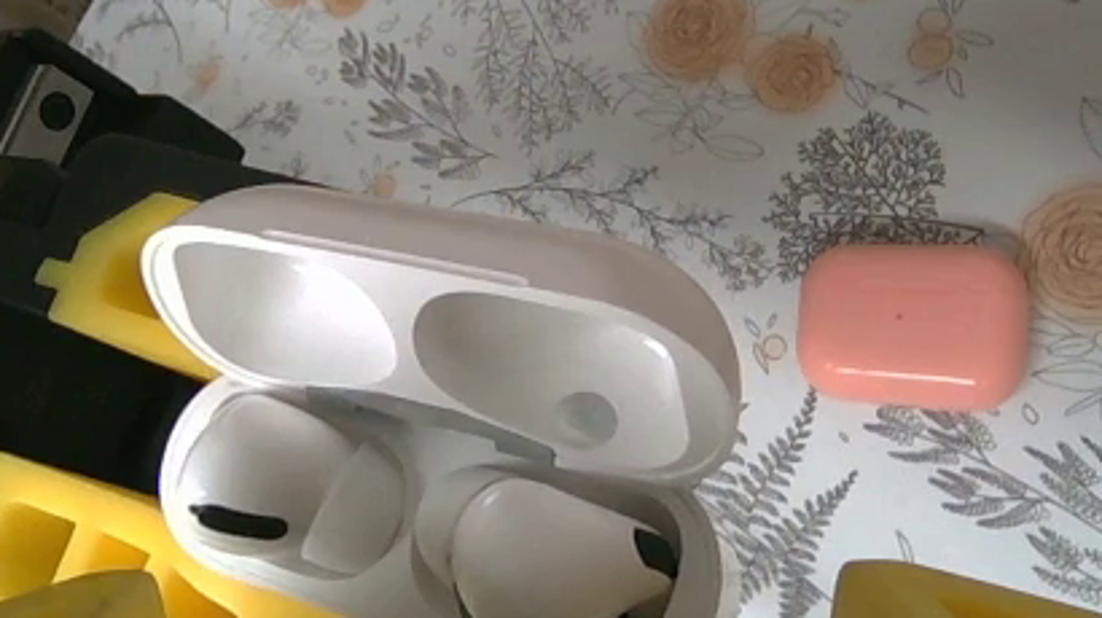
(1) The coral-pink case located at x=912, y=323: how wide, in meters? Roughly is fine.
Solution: The width of the coral-pink case located at x=912, y=323 is 0.06 m.
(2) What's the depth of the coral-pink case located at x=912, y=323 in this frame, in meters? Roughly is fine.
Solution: Measured from the camera, the coral-pink case located at x=912, y=323 is 0.28 m away.
